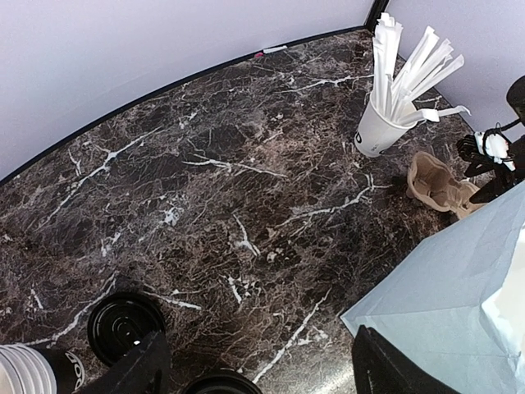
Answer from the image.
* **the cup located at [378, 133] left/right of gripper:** right
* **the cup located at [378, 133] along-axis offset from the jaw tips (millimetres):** 359
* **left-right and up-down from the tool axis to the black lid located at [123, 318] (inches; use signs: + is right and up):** [-5.9, -5.7]
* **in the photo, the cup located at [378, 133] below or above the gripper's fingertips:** above
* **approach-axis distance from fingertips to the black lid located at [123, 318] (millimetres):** 129
